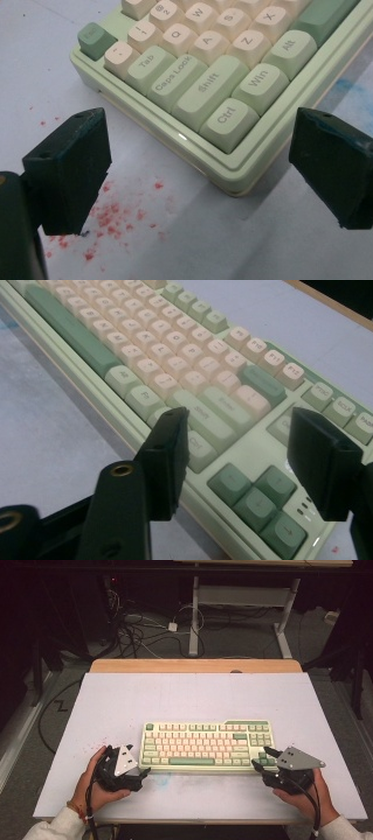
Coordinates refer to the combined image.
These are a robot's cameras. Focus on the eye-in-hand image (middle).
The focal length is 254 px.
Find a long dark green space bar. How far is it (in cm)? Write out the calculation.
Location: (68, 327)
Edges: (62, 337), (77, 321)
Size in the image = sqrt((77 - 62)^2 + (337 - 321)^2) = 22 px
Physical size: about 1.7 cm
Depth = focal length * physical size / size in the image = 254 * 1.7 / 22 = 19.6 cm
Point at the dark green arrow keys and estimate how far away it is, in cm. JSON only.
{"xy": [258, 504], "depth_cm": 13.2}
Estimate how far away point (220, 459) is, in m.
0.151
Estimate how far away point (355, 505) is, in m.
0.074
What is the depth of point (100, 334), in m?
0.192
